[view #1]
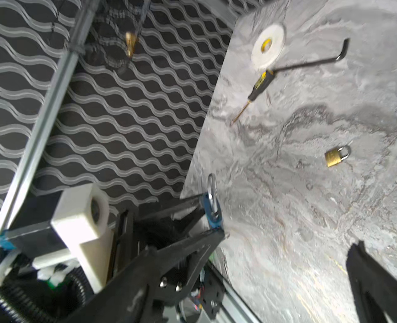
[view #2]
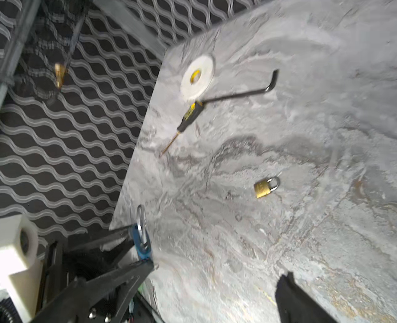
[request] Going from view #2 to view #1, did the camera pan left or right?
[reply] left
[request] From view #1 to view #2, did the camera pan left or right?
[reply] right
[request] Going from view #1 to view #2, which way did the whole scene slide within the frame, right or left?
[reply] left
